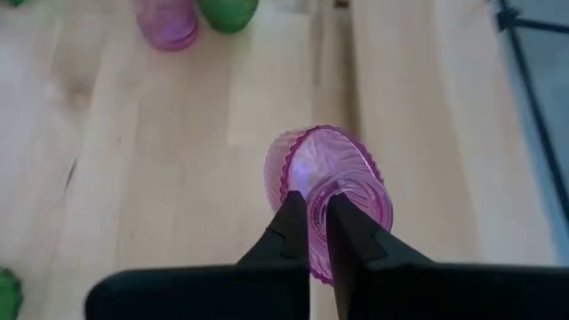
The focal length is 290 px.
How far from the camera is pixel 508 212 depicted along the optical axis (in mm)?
292

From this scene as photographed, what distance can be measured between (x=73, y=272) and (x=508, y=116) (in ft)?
1.55

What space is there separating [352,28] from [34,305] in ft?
1.32

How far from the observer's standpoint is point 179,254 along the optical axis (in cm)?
26.7

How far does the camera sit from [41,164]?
27.0 cm

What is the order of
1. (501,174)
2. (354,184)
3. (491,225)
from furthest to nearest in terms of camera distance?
(501,174) > (491,225) > (354,184)

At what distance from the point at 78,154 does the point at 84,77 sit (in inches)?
3.35

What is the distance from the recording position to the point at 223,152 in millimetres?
303

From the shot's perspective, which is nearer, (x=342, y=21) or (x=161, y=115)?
(x=161, y=115)

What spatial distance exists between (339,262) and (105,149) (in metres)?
0.28

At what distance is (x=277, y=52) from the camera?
35.2 cm

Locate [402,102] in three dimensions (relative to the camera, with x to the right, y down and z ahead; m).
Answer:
(0.126, -0.063, 0.311)

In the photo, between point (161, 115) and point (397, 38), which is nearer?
point (161, 115)

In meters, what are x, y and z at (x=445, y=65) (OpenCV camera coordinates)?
(0.190, -0.113, 0.339)

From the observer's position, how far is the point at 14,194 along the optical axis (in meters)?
0.26

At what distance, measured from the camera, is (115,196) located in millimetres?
273

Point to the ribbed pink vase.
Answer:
[342,188]

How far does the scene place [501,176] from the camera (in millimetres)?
304
